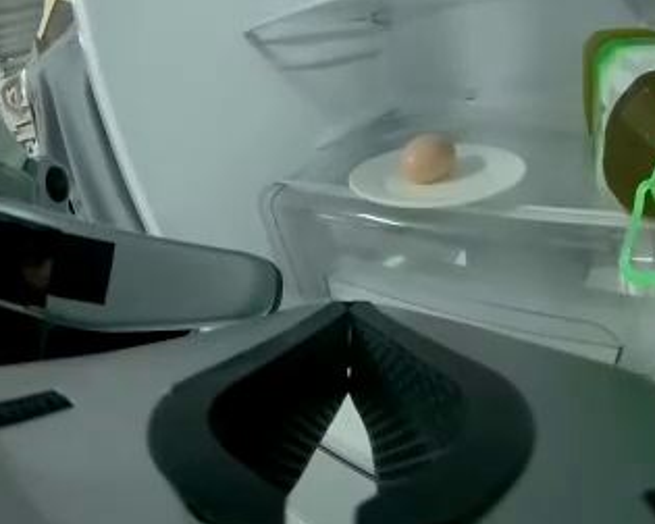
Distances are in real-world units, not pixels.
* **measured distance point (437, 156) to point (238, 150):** 191 millimetres
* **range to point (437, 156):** 234 millimetres
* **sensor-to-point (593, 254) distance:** 164 millimetres
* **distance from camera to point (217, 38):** 233 millimetres
